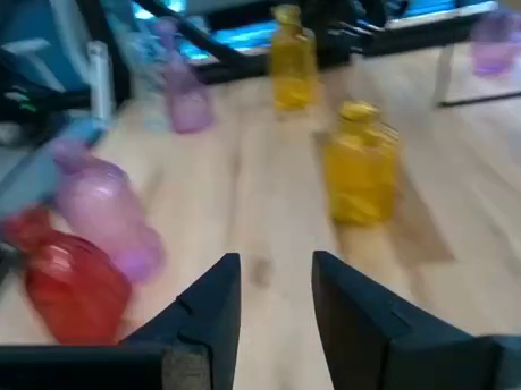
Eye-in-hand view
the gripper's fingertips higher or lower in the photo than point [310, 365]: Higher.
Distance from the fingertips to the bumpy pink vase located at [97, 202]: 20.9 cm.
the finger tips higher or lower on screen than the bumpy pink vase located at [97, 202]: Lower.
